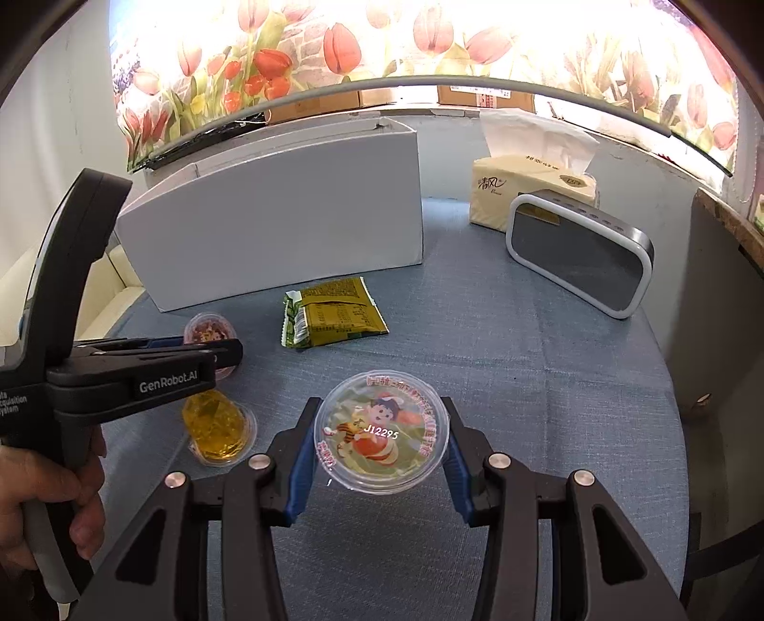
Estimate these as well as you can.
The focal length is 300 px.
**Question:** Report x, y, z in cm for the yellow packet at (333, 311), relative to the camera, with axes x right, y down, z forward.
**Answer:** (-3.1, -1.3, 20.2)

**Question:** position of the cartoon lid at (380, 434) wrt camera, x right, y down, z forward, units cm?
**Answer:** (0.1, 3.4, 9.2)

